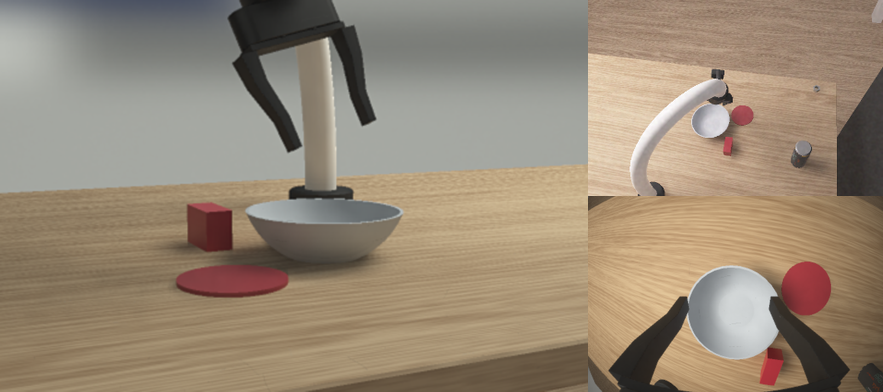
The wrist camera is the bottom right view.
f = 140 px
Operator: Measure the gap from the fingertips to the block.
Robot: It measures 15.1 cm.
